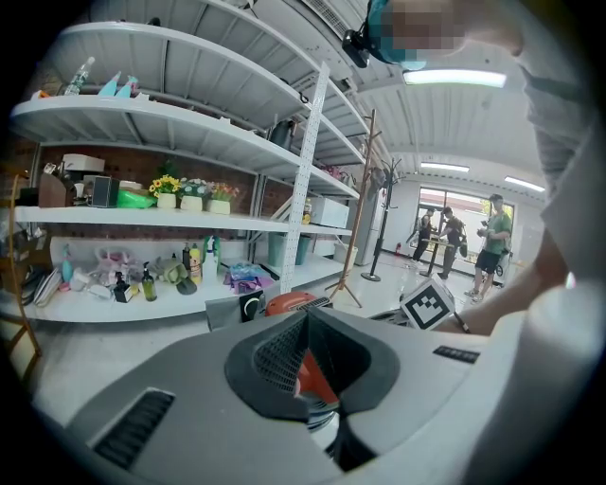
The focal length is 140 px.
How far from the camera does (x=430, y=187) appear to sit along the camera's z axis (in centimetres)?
376.2

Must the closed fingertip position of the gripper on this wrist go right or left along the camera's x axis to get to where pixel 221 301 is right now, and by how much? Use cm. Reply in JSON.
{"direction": "left", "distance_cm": 25.0}

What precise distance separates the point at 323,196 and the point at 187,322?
1.954 m

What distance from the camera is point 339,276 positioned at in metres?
1.881

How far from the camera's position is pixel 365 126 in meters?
1.307

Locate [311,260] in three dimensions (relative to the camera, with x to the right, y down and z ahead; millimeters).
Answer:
(75, 196, 1725)

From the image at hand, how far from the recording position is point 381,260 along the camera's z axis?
10.931ft

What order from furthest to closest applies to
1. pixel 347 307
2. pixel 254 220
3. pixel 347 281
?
pixel 347 281 → pixel 347 307 → pixel 254 220

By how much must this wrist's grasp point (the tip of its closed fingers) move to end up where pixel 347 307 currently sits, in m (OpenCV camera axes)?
(0.346, 0.493, 1.038)

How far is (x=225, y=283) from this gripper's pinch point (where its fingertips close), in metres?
0.893

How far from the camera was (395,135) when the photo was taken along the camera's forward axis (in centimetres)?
243.4

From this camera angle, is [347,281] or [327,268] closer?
[327,268]

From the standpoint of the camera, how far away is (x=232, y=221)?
63.7cm

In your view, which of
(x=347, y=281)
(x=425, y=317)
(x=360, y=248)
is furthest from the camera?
(x=360, y=248)

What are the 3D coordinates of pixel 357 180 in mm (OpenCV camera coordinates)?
(1093, -1347, 2793)

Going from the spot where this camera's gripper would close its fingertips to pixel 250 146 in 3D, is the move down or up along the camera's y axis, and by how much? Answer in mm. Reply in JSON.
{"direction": "up", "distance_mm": 595}

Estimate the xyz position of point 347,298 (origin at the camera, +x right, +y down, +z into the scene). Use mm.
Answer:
(405, 529, 1298)

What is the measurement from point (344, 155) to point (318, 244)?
1277 millimetres

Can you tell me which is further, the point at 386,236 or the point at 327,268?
the point at 386,236

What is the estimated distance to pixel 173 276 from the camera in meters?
0.638

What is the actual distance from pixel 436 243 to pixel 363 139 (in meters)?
2.691

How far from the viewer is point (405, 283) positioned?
6.299 feet

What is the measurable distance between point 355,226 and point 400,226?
14.016 feet

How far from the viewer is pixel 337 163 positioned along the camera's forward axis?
1.686m

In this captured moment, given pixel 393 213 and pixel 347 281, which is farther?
pixel 393 213

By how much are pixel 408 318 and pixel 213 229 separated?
1.386 metres

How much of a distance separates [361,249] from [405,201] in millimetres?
3307
